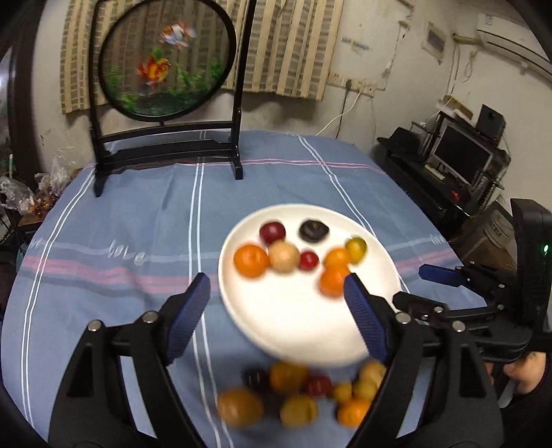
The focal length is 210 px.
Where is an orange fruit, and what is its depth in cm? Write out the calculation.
Position in the image: (333, 281)
Endpoints: (327, 297), (338, 266)
Span in pixels = √((338 − 327)² + (297 − 266)²) = 33 px
Actual span ≈ 4.1 cm
Distance from the camera = focal length × actual span ÷ span in pixels = 210 × 4.1 ÷ 33 = 26.1 cm
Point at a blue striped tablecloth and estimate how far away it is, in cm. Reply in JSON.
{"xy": [114, 220], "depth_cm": 30.0}
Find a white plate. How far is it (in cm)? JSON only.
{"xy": [296, 327], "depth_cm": 22.9}
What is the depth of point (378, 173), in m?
0.56
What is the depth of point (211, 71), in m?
0.34
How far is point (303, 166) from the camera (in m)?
0.51
